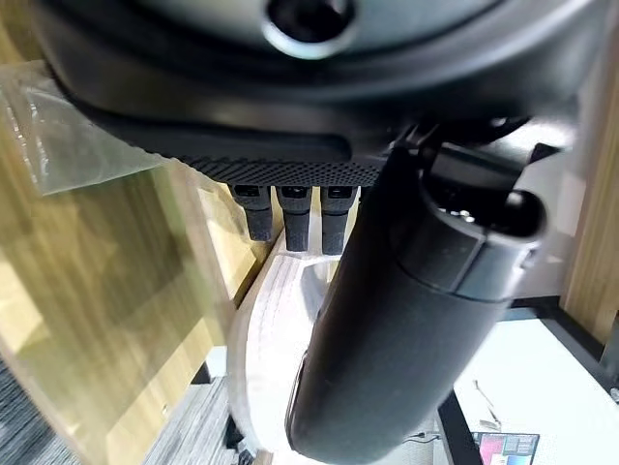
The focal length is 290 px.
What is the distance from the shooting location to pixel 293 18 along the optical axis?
1.58 inches

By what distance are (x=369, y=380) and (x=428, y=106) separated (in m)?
0.060

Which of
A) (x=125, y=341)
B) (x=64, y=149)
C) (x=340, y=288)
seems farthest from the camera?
(x=125, y=341)

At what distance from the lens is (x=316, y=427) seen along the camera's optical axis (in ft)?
0.281

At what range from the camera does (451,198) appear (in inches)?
2.01

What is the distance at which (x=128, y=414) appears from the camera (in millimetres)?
328

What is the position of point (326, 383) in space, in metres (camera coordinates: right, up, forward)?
(0.001, -0.037, 0.078)

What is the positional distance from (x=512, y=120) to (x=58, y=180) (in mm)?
319

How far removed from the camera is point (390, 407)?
0.075 m

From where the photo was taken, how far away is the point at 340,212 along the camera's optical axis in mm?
151

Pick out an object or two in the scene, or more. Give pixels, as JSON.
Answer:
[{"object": "pale slipper", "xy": [281, 339]}]

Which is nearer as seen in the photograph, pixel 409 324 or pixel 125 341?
pixel 409 324

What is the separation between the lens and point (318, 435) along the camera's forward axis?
0.087 meters

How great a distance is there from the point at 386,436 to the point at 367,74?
0.088 meters

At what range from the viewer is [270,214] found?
142mm

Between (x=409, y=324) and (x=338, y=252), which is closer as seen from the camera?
(x=409, y=324)

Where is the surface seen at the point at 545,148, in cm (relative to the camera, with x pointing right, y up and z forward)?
(3.6, 1.6, 4.9)
